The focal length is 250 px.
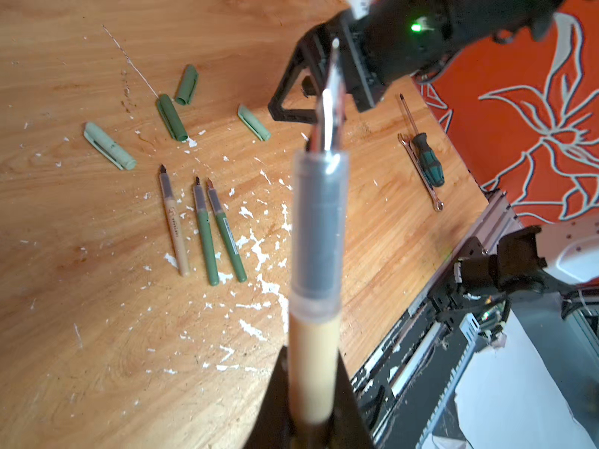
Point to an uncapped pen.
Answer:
(317,233)

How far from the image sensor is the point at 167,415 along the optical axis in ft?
0.788

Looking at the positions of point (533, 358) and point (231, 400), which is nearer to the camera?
point (231, 400)

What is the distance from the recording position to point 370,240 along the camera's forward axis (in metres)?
0.400

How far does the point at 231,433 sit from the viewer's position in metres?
0.257

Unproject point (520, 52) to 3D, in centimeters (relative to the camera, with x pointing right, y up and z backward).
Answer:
(45.7, 33.2, -50.0)

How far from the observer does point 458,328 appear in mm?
426

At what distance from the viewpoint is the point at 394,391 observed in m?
0.347

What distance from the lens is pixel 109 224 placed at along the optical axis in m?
0.260

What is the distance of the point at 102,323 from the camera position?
0.238 meters

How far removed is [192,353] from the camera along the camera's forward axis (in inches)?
10.28

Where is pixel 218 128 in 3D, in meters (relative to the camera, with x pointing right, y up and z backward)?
(-0.110, 0.123, -0.342)

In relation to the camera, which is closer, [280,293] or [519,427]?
[280,293]

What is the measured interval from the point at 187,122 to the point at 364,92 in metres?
0.239

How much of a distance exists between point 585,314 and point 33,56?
1.154 m

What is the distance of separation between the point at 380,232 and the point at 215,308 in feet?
0.896

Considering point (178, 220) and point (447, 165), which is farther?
point (447, 165)

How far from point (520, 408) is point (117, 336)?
2.037 feet
